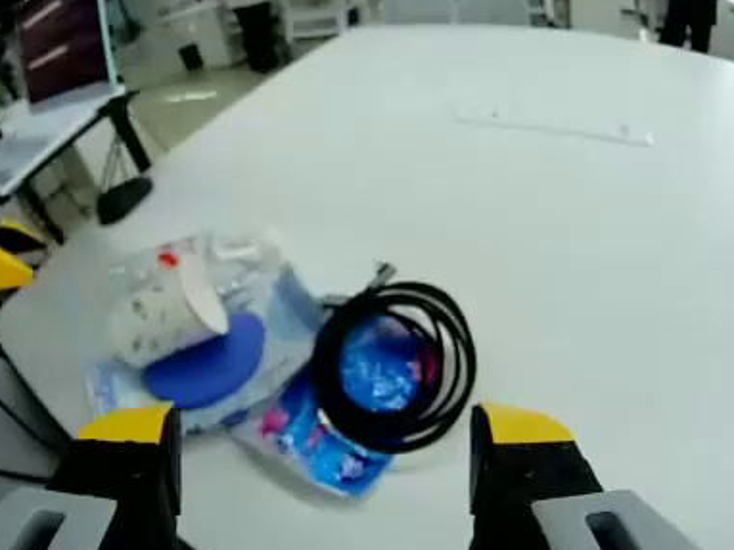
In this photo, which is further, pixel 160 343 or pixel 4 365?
pixel 4 365

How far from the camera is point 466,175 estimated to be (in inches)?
17.13

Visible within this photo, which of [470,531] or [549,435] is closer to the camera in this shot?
[549,435]

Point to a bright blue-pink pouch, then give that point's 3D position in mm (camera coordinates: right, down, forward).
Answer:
(332, 441), at (-19, 104, 238)

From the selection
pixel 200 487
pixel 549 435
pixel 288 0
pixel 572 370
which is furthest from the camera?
pixel 288 0

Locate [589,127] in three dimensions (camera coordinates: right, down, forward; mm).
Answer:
(314, -190, 474)

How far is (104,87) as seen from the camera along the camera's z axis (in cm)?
45.3

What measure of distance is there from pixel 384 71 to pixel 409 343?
0.623m

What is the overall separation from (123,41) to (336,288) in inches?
193.99

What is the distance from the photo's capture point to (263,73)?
3.198 metres

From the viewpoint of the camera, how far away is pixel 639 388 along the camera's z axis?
0.234m

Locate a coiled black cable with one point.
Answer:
(393, 361)

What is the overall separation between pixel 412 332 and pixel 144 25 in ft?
16.251

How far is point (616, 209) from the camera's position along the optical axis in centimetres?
35.8

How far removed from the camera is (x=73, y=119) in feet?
1.405

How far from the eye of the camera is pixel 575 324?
28.2 centimetres

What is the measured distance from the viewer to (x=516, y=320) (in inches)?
11.61

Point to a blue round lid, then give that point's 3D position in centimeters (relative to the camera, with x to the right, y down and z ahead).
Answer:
[207,359], at (-12.1, 6.8, 29.6)

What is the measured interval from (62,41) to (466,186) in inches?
25.44

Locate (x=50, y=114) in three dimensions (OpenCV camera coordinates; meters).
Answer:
(-0.543, -0.270, 0.505)
